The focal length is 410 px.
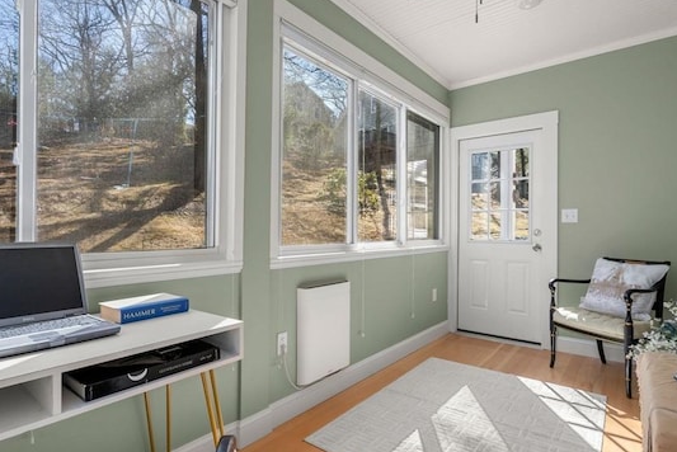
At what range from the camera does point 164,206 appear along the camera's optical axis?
182cm

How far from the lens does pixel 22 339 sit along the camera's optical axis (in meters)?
1.04

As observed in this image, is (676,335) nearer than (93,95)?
No

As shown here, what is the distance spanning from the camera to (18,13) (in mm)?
1362

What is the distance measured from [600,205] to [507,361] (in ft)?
4.92

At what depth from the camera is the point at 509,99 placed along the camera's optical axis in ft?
12.8

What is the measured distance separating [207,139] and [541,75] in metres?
3.16

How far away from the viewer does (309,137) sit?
103 inches

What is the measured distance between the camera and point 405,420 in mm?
2291

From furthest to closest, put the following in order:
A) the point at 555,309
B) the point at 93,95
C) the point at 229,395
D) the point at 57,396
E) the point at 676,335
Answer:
the point at 555,309 > the point at 676,335 > the point at 229,395 > the point at 93,95 > the point at 57,396

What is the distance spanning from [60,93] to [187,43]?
652mm

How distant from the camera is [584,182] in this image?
3.54 meters

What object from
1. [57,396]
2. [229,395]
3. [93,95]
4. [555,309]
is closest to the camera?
[57,396]

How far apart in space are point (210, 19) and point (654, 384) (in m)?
2.54

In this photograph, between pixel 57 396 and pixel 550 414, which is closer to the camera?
pixel 57 396

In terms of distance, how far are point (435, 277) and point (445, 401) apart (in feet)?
5.23

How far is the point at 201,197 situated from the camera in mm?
1977

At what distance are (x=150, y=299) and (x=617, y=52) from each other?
3.88m

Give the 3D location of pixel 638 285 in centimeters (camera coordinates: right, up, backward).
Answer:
(209, -41, -294)

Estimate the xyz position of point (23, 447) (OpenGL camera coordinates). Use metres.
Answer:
(-1.03, -0.72, -1.31)

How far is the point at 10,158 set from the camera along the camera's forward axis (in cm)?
137

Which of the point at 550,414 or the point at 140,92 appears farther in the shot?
the point at 550,414

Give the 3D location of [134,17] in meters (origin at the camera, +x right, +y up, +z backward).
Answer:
(-0.86, 0.88, -1.70)
